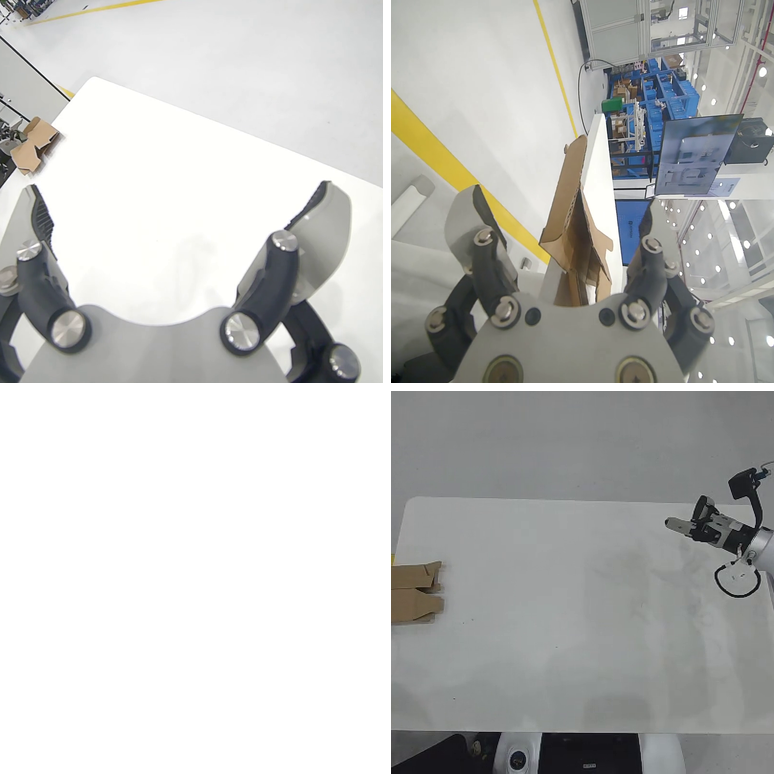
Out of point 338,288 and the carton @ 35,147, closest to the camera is point 338,288.
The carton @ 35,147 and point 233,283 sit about 615 mm from each other.
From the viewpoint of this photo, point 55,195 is 503 mm away.
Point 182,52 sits 1599 mm from the camera.
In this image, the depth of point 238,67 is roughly 1302 mm.
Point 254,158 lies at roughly 331 mm from the camera.
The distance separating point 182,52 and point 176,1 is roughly 891 mm.
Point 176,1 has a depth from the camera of 1989 mm.
